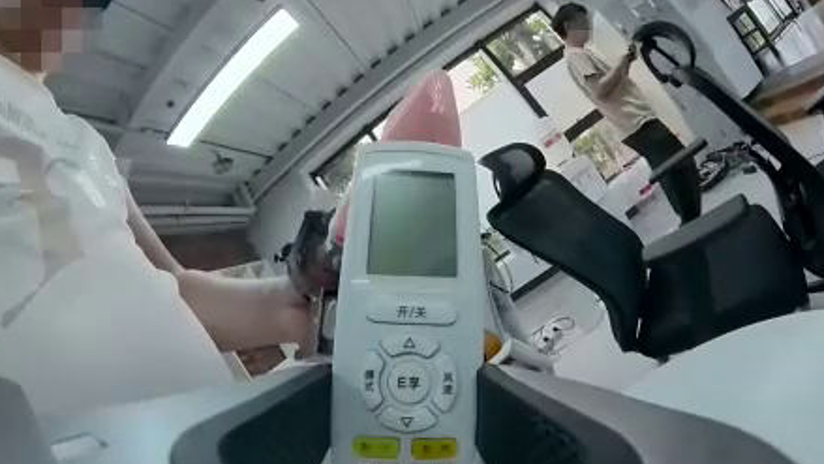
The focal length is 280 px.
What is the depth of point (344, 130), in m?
3.372
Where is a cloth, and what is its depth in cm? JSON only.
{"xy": [425, 111], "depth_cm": 13.1}
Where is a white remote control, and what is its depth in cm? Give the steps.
Pixel: (408, 337)
Endpoints: (334, 336), (482, 347)
Size in the image = sqrt((482 - 334)^2 + (347 - 336)^2) = 148 px
True size ≈ 5.0 cm
Depth = focal length * true size / size in the image = 280 * 5.0 / 148 = 9.5 cm
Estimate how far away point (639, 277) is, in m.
0.799
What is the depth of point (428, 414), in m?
0.085
